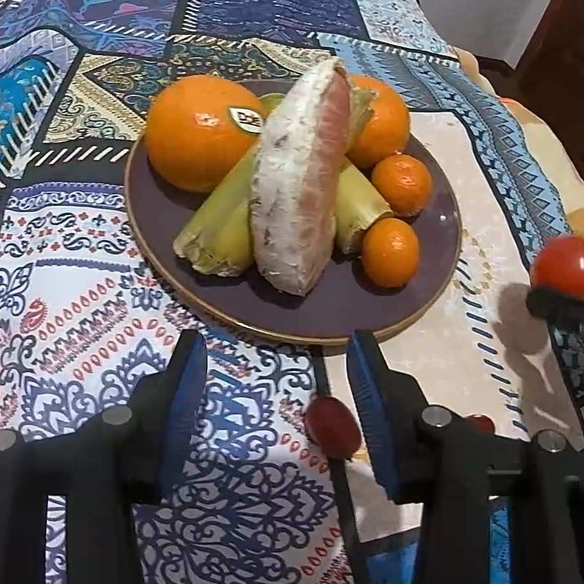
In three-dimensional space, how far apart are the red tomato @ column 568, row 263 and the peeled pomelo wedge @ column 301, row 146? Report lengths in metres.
About 0.157 metres, straight-line.

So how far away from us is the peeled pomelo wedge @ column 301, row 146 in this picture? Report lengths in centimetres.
The peeled pomelo wedge @ column 301, row 146 sits about 14.1 centimetres away.

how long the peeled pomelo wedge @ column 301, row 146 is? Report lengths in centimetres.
Looks like 9.2 centimetres.

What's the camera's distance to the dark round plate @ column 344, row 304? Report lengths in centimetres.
I'd say 18.8 centimetres.

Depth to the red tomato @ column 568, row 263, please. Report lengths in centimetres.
Estimated at 17.3 centimetres.

